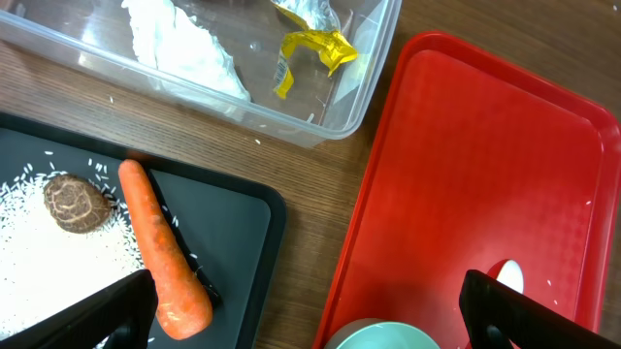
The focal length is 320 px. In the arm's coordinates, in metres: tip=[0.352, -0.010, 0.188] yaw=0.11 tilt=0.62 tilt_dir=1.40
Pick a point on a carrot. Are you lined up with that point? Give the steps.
Carrot: at (184, 313)
Going straight down, the gripper lands at: (267, 240)
Gap right in the image ≈ -0.061 m
Gap up in the image ≈ -0.051 m
Image right, in the arm's axes = (cos(yaw), sin(yaw)) = (cos(0.11), sin(0.11)) = (0.994, 0.110)
Image up, in the arm's axes = (-sin(yaw), cos(yaw)) = (-0.110, 0.994)
Move = gap right * image right + gap up * image up = -0.061 * (0.994, 0.110) + (-0.051) * (-0.110, 0.994) = (-0.055, -0.057) m
Target = tip + move = (0.352, -0.010) + (-0.055, -0.057) = (0.297, -0.067) m
Distance to move = sqrt((-0.055)^2 + (-0.057)^2) = 0.079 m
Lined up (within 0.02 m)? 0.079 >= 0.02, so no
